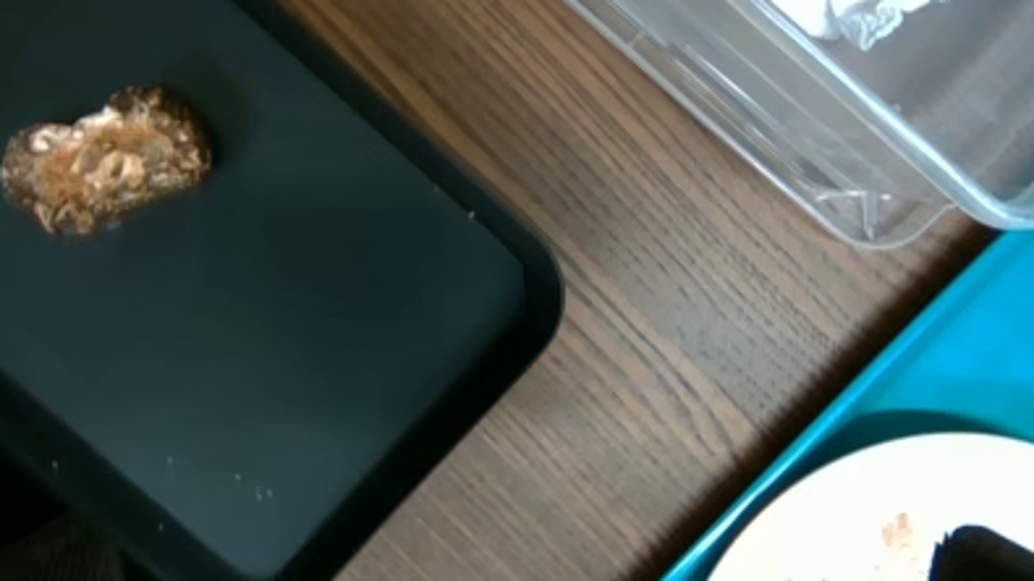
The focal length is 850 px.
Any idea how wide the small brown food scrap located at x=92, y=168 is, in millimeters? 33
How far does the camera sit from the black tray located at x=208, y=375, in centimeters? 29.4
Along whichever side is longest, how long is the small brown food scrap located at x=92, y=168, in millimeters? 66
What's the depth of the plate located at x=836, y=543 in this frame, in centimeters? 29.6
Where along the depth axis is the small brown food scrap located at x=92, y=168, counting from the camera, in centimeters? 26.6
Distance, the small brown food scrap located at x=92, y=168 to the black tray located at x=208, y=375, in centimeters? 7.9
